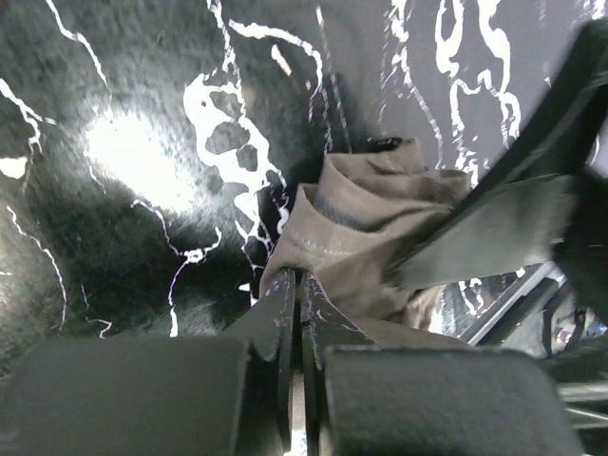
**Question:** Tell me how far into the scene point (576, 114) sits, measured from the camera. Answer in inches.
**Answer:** In camera coordinates, point (576, 114) has a depth of 4.7 in.

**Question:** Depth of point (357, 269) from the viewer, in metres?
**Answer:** The z-distance from the camera to point (357, 269) is 0.156 m.

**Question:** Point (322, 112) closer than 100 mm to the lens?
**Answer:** nope

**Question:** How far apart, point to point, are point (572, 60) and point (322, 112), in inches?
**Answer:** Point (572, 60) and point (322, 112) sit about 3.5 in from each other.

